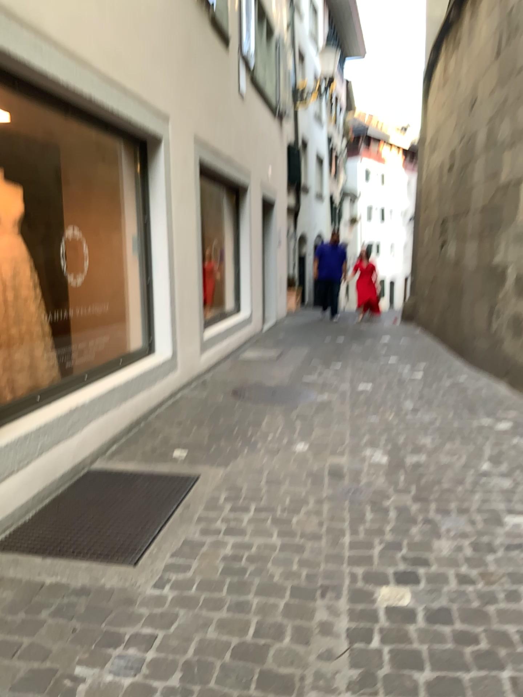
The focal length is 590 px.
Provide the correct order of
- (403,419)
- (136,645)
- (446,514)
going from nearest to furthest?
(136,645)
(446,514)
(403,419)

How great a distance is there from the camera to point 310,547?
2436 millimetres

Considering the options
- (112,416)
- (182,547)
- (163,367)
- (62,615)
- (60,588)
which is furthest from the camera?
(163,367)

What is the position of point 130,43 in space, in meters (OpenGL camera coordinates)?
(-0.85, 1.96, -3.86)

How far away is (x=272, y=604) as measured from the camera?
204 cm

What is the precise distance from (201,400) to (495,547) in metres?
2.78

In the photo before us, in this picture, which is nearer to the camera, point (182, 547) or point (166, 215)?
point (182, 547)

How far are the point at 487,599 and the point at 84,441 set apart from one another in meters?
2.20

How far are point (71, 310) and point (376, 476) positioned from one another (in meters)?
2.01

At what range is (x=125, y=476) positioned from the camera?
321cm

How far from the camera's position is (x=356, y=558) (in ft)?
7.68

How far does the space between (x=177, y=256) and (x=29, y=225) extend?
45.4 inches

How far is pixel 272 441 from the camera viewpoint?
3.80 m

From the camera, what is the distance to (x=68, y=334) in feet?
11.3

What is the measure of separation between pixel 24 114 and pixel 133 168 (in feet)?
4.88

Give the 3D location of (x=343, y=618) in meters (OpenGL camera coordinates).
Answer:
(0.28, -0.92, -1.94)

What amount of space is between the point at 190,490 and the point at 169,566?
2.39 feet

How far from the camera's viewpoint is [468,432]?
3.80 m

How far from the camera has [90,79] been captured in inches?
129

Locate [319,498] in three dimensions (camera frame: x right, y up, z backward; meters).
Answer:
(0.29, -0.78, -2.91)

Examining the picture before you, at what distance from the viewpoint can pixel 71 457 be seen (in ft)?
10.2

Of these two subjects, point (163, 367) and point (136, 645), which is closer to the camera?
point (136, 645)

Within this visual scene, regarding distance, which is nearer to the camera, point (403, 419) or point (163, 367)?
point (403, 419)
